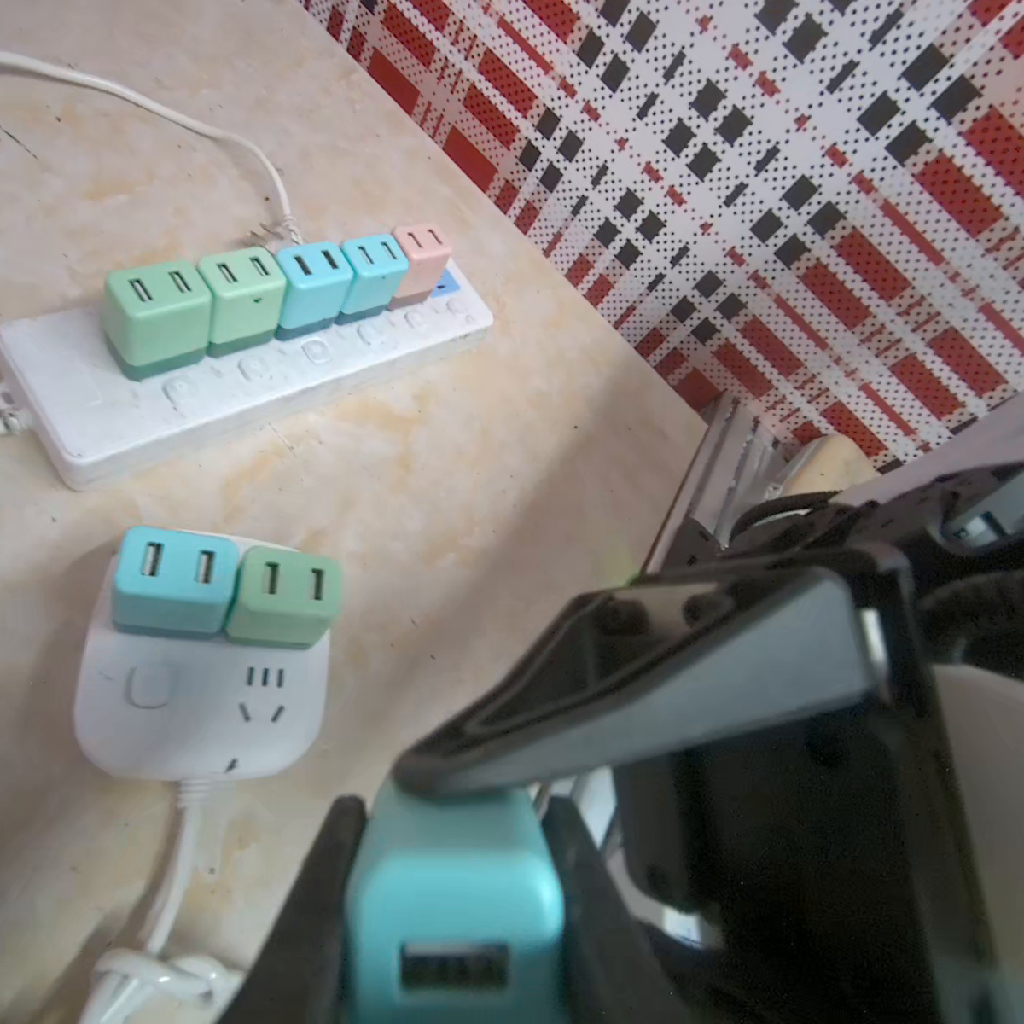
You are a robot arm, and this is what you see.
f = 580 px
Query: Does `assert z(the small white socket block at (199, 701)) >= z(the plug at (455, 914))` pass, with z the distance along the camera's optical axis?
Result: yes
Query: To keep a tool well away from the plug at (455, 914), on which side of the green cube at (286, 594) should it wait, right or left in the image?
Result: left
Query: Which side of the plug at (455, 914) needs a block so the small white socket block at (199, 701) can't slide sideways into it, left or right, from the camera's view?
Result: left
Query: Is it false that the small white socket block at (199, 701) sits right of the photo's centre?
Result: yes
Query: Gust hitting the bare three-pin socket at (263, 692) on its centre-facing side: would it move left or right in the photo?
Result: left
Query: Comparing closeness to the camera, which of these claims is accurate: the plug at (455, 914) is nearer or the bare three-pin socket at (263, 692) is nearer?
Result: the plug is nearer
